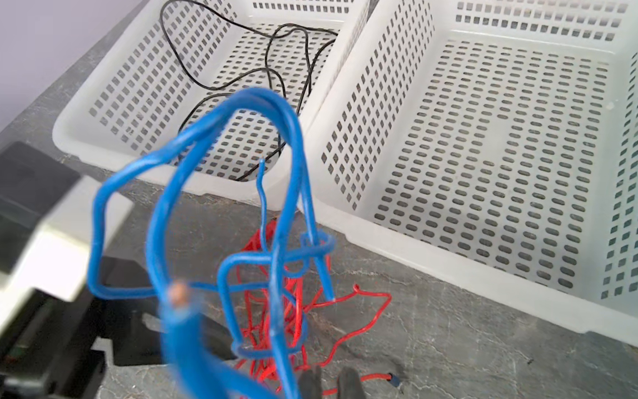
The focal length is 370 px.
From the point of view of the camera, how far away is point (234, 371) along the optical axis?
0.223ft

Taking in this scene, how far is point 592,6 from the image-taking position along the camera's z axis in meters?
0.366

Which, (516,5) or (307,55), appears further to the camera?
(307,55)

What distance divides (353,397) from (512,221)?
30.0 cm

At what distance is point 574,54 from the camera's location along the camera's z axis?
1.289 ft

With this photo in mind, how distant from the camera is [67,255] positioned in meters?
0.126

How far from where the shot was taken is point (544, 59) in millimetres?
399

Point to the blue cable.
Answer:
[190,157]

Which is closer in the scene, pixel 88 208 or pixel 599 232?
pixel 88 208

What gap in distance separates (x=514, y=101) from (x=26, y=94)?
728mm

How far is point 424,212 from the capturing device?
349 millimetres

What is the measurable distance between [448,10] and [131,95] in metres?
0.381

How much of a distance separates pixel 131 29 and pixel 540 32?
0.461 meters

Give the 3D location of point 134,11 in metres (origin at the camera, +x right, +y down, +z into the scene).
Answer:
(-0.327, -0.313, 0.652)

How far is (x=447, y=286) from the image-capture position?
0.322 m

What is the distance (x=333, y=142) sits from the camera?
30.8 cm

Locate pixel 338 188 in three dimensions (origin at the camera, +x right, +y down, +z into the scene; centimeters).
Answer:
(1.8, -0.9, 32.4)

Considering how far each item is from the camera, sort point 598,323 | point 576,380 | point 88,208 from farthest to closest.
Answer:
point 576,380 > point 598,323 > point 88,208
